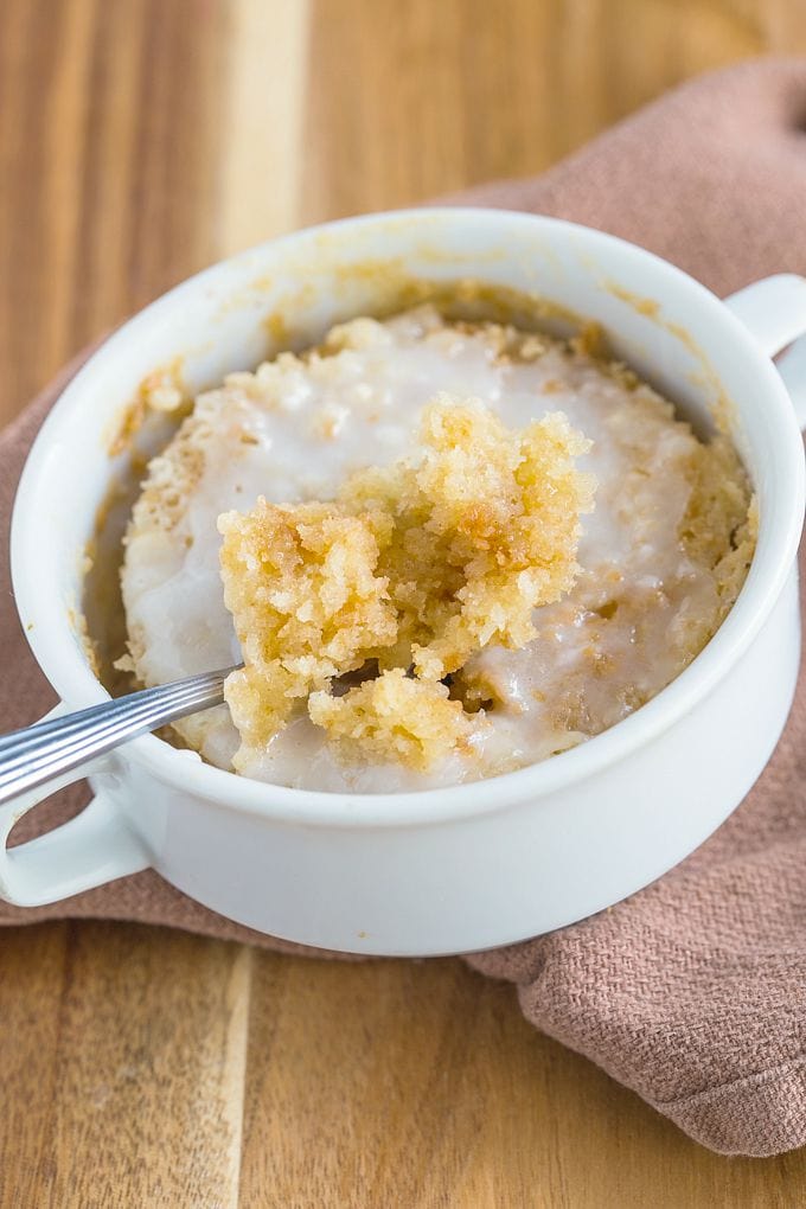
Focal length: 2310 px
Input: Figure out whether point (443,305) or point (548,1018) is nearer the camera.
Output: Point (548,1018).
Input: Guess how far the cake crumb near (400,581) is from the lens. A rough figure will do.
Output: Estimated at 31 cm.
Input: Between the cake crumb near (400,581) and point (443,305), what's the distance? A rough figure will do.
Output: My estimate is 7 cm.
